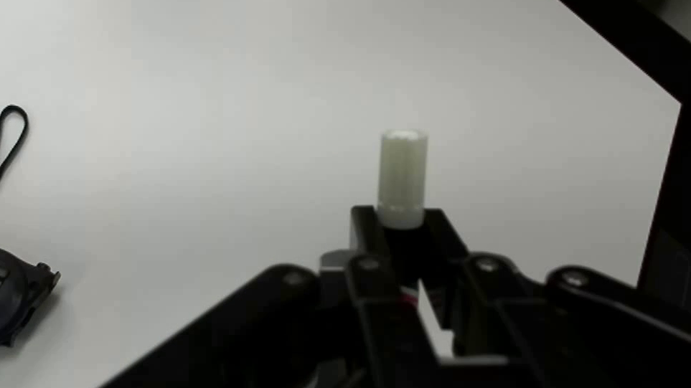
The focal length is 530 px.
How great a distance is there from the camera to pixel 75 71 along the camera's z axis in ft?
1.282

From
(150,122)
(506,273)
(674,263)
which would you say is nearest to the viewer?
(506,273)

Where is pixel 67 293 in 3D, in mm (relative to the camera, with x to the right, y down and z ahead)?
(-186, 67, 341)

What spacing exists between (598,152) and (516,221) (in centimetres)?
17.0

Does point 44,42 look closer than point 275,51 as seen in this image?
Yes

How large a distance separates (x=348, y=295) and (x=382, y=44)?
45.5 cm

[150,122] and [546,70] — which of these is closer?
[150,122]

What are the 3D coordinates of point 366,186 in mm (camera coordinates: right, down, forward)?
(18, -7, 472)

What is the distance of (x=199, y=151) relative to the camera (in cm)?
41.4

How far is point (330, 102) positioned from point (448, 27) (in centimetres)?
19.2

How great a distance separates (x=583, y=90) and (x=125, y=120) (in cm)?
52.7

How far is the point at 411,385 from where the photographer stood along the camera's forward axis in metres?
0.082

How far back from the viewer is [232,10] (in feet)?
1.548

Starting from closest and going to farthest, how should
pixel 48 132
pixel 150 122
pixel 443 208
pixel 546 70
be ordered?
pixel 48 132 → pixel 150 122 → pixel 443 208 → pixel 546 70

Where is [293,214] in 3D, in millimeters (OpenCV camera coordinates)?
(-43, 16, 432)

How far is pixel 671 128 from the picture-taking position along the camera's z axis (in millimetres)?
707

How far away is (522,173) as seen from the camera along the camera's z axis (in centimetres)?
56.3

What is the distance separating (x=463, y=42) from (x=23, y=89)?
438 mm

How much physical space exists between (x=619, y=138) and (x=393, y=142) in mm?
579

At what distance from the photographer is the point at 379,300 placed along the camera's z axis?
0.107 metres

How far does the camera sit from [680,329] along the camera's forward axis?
10.8cm

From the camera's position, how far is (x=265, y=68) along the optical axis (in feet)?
1.532
